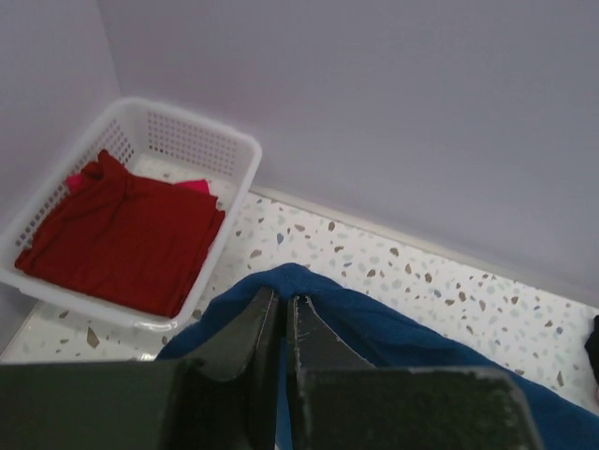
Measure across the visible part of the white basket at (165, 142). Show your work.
Actual size ~ 26.8 cm
Edge pixels: (49, 177), (221, 250)
Size in pixels = sqrt((221 - 49)**2 + (250 - 177)**2) = 187 px
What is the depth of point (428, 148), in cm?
54.7
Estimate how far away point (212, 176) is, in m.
0.68
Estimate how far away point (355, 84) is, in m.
0.49
